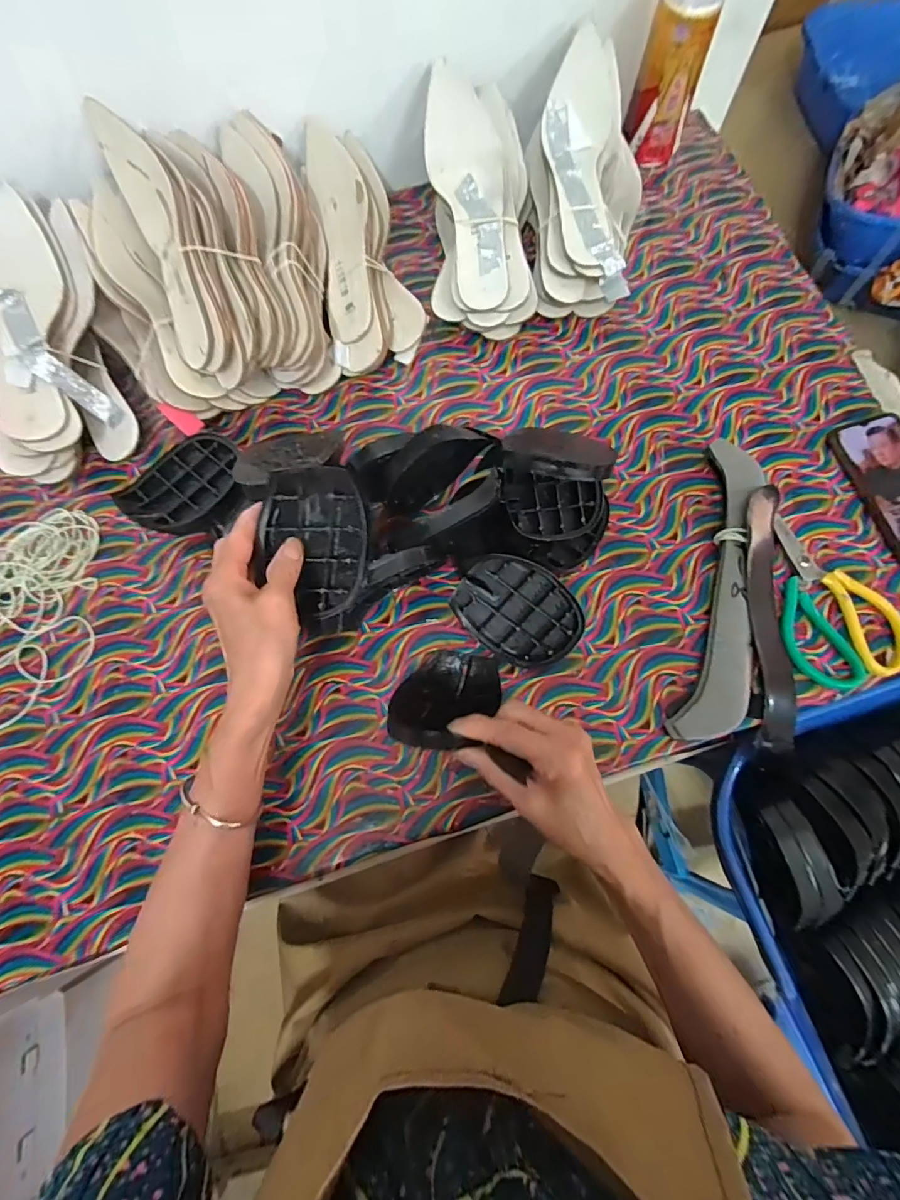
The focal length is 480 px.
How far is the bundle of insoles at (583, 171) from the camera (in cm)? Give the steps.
Edges: (579, 28), (598, 316)
True span ≈ 32.7 cm
Span in pixels = sqrt((598 - 579)^2 + (316 - 28)^2) = 289 px
Depth = focal length * true span / span in pixels = 480 * 32.7 / 289 = 54.3 cm
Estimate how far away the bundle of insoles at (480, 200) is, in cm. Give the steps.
Edges: (474, 85), (485, 337)
True span ≈ 28.2 cm
Span in pixels = sqrt((485 - 474)^2 + (337 - 85)^2) = 252 px
Depth = focal length * true span / span in pixels = 480 * 28.2 / 252 = 53.7 cm
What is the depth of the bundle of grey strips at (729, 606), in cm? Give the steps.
Edges: (743, 450), (696, 744)
True span ≈ 28.0 cm
Span in pixels = sqrt((743 - 696)^2 + (744 - 450)^2) = 298 px
Depth = focal length * true span / span in pixels = 480 * 28.0 / 298 = 45.1 cm
